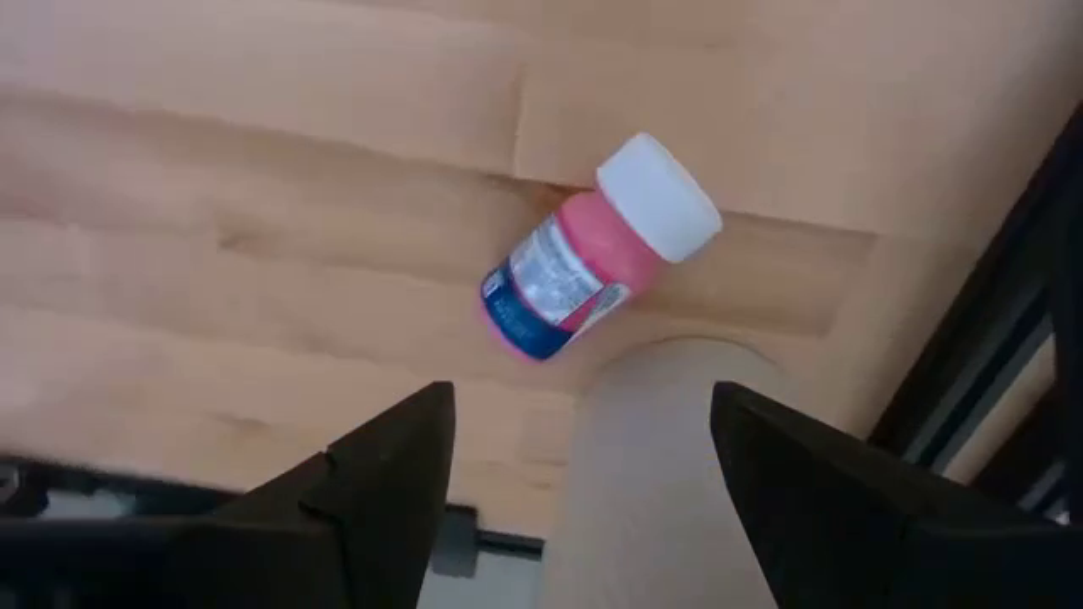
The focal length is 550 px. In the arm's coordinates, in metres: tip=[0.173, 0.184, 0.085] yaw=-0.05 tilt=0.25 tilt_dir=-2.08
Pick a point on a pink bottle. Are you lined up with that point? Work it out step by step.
Pink bottle: at (593, 254)
Spot straight below the gripper: (596, 254)
Error right in the image ~ -0.001 m
Error up in the image ~ -0.001 m
Image right, in the arm's axes = (cos(yaw), sin(yaw)) = (cos(-0.05), sin(-0.05)) = (0.999, -0.050)
Image up, in the arm's axes = (-sin(yaw), cos(yaw)) = (0.050, 0.999)
Move = error right * image right + error up * image up = -0.001 * (0.999, -0.050) + (-0.001) * (0.050, 0.999) = (-0.001, -0.001) m
Goal = tip + move = (0.173, 0.184) + (-0.001, -0.001) = (0.172, 0.183) m
Distance to move = sqrt((-0.001)**2 + (-0.001)**2) = 0.001 m
Lined up (within 0.02 m)? 0.001 < 0.02, so yes
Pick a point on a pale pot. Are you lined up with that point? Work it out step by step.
Pale pot: at (660, 457)
Spot straight below the gripper: (596, 254)
Error right in the image ~ 0.023 m
Error up in the image ~ -0.053 m
Image right, in the arm's axes = (cos(yaw), sin(yaw)) = (cos(-0.05), sin(-0.05)) = (0.999, -0.050)
Image up, in the arm's axes = (-sin(yaw), cos(yaw)) = (0.050, 0.999)
Move = error right * image right + error up * image up = 0.023 * (0.999, -0.050) + (-0.053) * (0.050, 0.999) = (0.020, -0.054) m
Goal = tip + move = (0.173, 0.184) + (0.020, -0.054) = (0.193, 0.130) m
Distance to move = sqrt(0.020**2 + (-0.054)**2) = 0.058 m
Lined up (within 0.02 m)? 0.058 >= 0.02, so no
